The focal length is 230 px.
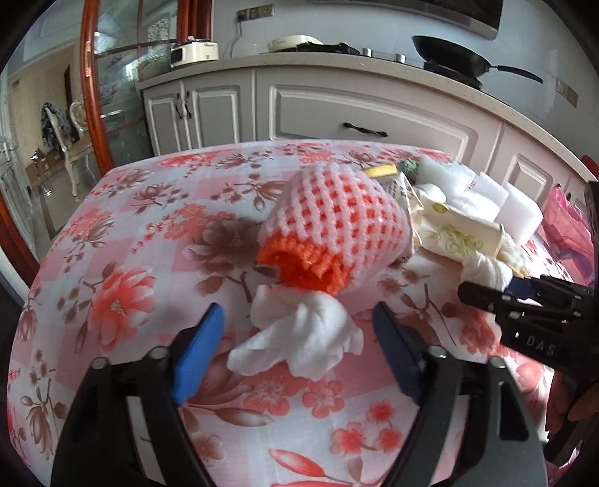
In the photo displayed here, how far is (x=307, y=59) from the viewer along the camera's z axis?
46.4 centimetres

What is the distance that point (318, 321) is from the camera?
10.1 centimetres

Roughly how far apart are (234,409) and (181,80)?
1054 mm

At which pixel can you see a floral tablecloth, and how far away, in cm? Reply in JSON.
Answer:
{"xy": [124, 239], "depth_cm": 19.5}

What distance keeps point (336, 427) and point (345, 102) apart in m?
0.664

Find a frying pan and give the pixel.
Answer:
(453, 60)

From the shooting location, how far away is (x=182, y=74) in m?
0.634

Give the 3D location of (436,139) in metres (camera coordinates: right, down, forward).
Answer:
(0.359, -0.277, 0.476)

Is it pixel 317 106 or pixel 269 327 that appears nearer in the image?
pixel 269 327

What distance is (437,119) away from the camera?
442 mm

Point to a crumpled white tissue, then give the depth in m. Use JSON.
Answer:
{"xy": [303, 337], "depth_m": 0.099}

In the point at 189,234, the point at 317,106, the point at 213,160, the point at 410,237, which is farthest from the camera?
the point at 317,106

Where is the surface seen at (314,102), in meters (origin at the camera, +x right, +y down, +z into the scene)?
(0.046, -0.411, 0.570)

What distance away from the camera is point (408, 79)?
15.54 inches

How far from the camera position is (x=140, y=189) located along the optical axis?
271 mm

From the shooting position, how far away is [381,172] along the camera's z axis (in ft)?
0.738

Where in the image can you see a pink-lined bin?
(562, 232)

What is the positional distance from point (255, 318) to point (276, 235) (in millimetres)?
55

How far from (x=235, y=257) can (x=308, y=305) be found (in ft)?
0.318

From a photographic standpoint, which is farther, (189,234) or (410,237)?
(189,234)

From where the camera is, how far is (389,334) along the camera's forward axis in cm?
9.3
